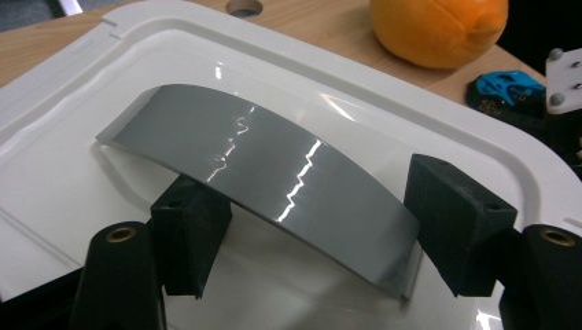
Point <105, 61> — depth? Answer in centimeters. 15.2 cm
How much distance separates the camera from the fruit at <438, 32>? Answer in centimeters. 28.9 cm
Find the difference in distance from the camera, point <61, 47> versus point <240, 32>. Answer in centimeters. 16.7 cm
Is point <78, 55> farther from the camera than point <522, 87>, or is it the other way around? point <522, 87>
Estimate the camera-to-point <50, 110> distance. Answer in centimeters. 13.7 cm
